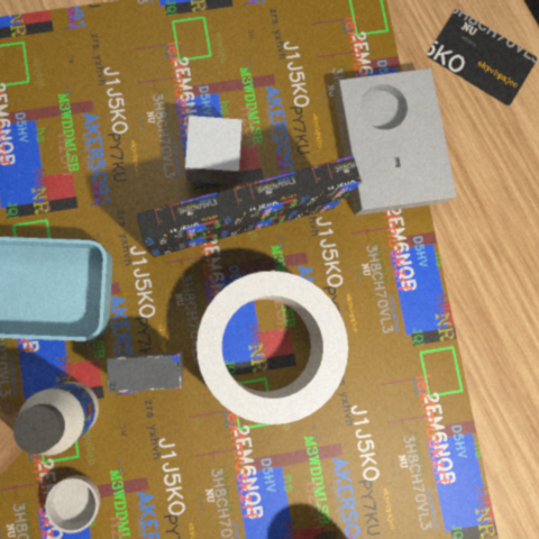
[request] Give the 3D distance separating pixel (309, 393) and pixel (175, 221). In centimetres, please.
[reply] 15.9 centimetres.
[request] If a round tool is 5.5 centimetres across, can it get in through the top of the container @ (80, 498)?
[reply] No.
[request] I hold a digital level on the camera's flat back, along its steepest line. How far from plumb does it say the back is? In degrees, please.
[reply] 81°.
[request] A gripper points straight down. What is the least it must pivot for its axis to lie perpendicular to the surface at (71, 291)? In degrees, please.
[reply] 0°.
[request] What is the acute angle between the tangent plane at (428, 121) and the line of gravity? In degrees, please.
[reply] 90°.
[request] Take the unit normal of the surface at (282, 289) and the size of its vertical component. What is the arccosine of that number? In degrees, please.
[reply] 0°.
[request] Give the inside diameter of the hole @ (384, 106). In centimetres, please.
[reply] 4.0 centimetres.
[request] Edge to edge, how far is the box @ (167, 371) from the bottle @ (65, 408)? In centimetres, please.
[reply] 2.2 centimetres.
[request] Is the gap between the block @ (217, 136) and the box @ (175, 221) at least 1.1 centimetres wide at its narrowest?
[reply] Yes.
